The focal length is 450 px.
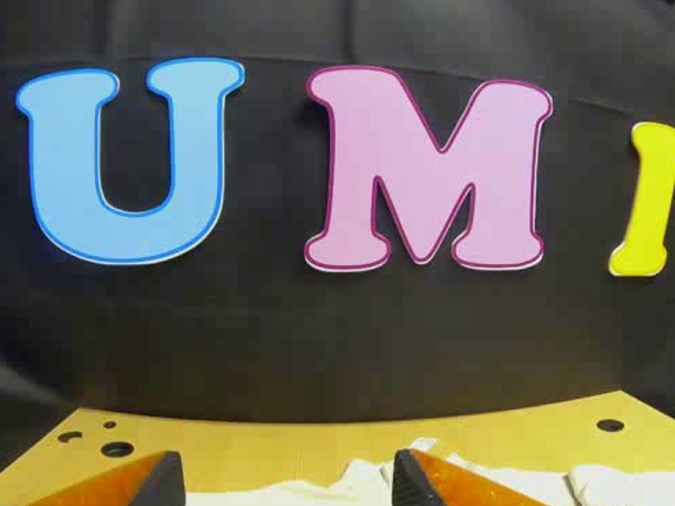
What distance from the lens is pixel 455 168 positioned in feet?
1.941

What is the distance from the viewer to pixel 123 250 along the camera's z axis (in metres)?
0.567

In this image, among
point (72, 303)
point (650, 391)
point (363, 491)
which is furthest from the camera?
point (650, 391)

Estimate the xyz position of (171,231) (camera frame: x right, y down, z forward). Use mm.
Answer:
(-227, -34, 572)

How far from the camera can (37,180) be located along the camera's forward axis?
1.699ft

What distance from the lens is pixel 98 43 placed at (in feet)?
1.637

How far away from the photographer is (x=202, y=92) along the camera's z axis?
21.06 inches

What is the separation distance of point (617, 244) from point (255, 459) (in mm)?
708

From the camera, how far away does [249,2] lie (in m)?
0.523

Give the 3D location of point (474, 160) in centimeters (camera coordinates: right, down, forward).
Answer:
(19.7, -14.8, 59.1)

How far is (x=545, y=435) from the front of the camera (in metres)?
0.613

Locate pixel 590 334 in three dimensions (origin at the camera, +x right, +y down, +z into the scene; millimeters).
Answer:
(460, 162, 690)

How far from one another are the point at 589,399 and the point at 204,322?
28.94 inches

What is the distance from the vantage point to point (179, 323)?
619mm

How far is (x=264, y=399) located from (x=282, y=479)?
177 mm

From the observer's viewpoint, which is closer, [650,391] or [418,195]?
[418,195]

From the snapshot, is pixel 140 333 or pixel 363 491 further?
pixel 140 333

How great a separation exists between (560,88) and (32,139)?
0.801m

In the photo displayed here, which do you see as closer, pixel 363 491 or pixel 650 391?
pixel 363 491

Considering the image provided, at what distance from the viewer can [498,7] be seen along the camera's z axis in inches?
21.86

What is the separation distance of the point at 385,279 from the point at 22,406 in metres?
0.695

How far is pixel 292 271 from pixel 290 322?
0.293 feet

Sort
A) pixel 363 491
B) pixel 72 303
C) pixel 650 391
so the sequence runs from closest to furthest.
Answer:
pixel 363 491, pixel 72 303, pixel 650 391
